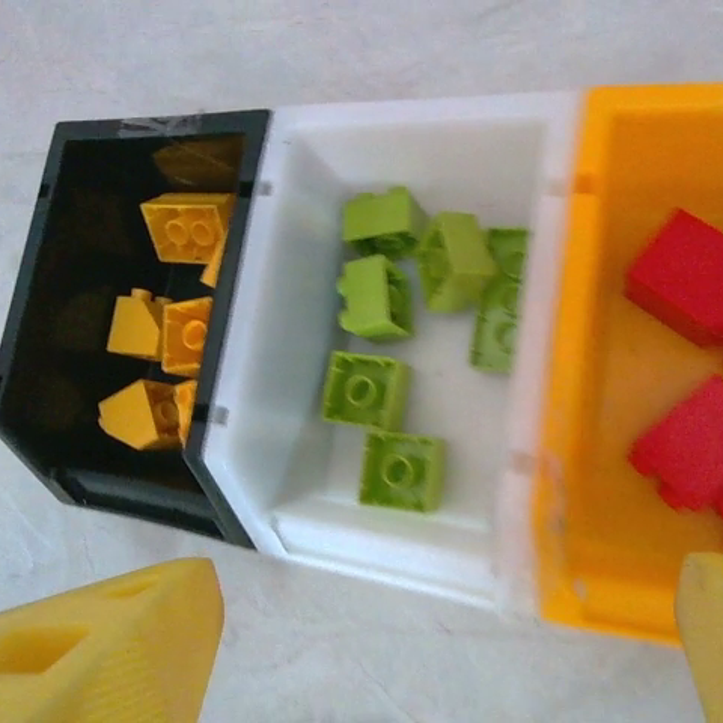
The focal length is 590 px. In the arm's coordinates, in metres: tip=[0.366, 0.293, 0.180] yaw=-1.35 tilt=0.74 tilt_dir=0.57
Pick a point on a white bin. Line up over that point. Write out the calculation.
White bin: at (309, 452)
Where the gripper would land: (535, 544)
Error right in the picture ~ -0.108 m
Error up in the picture ~ 0.035 m
Picture right, in the arm's axes = (cos(yaw), sin(yaw)) = (cos(-1.35), sin(-1.35)) = (0.219, -0.976)
Picture up, in the arm's axes = (-sin(yaw), cos(yaw)) = (0.976, 0.219)
Move = error right * picture right + error up * picture up = -0.108 * (0.219, -0.976) + 0.035 * (0.976, 0.219) = (0.011, 0.113) m
Target = tip + move = (0.366, 0.293) + (0.011, 0.113) = (0.377, 0.406) m
Length of the move = sqrt(0.011**2 + 0.113**2) = 0.114 m
Lined up before moving (within 0.02 m)? 0.114 >= 0.02, so no
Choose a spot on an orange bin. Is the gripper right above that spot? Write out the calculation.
Orange bin: at (640, 166)
Where the gripper would land: (535, 544)
Error right in the picture ~ 0.041 m
Error up in the picture ~ 0.126 m
Picture right, in the arm's axes = (cos(yaw), sin(yaw)) = (cos(-1.35), sin(-1.35)) = (0.219, -0.976)
Picture up, in the arm's axes = (-sin(yaw), cos(yaw)) = (0.976, 0.219)
Move = error right * picture right + error up * picture up = 0.041 * (0.219, -0.976) + 0.126 * (0.976, 0.219) = (0.132, -0.012) m
Target = tip + move = (0.366, 0.293) + (0.132, -0.012) = (0.498, 0.281) m
Length of the move = sqrt(0.132**2 + (-0.012)**2) = 0.133 m
Lined up (within 0.02 m)? 0.133 >= 0.02, so no
